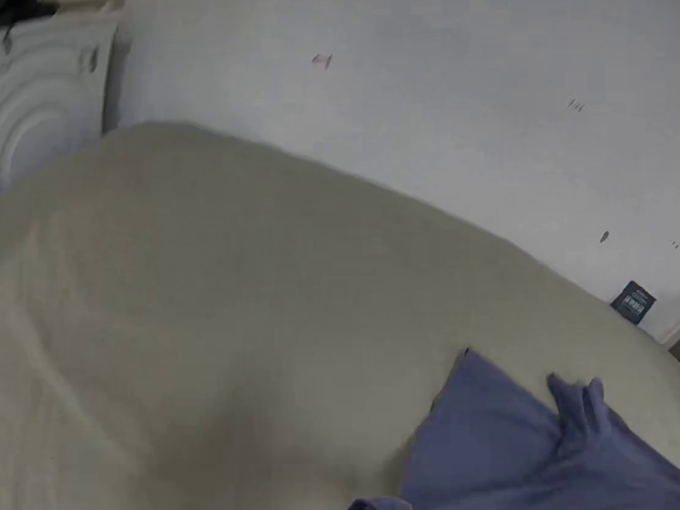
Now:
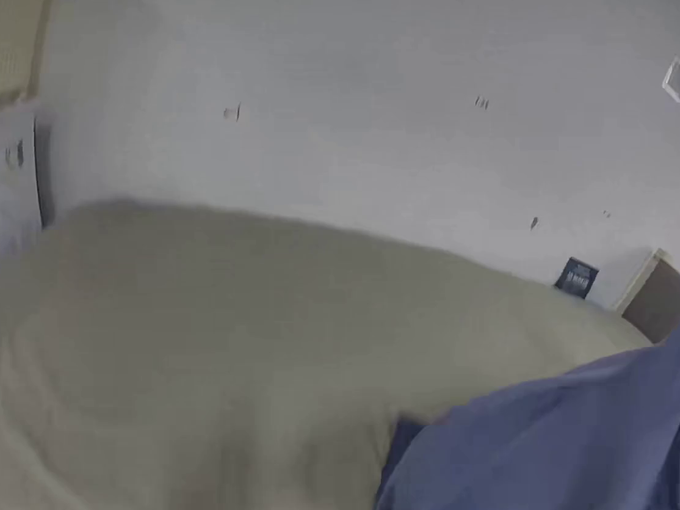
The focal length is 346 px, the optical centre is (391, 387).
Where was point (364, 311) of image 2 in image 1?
[430, 275]
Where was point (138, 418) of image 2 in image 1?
[164, 321]
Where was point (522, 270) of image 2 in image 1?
[582, 281]
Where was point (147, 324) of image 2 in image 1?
[196, 233]
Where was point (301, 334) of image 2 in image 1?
[362, 279]
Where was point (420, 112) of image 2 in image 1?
[512, 100]
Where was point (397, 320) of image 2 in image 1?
[462, 292]
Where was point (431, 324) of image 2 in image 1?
[495, 305]
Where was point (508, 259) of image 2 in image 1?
[570, 268]
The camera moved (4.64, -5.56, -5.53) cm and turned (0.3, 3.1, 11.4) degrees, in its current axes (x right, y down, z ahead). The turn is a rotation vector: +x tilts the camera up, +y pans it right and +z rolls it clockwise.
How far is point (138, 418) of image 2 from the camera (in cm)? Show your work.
In image 1: (164, 321)
Lens distortion: too large to triangulate
Depth by eye: about 34.9 cm
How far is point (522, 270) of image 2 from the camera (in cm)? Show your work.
In image 1: (582, 281)
Lens distortion: too large to triangulate
Depth by eye: about 114.3 cm
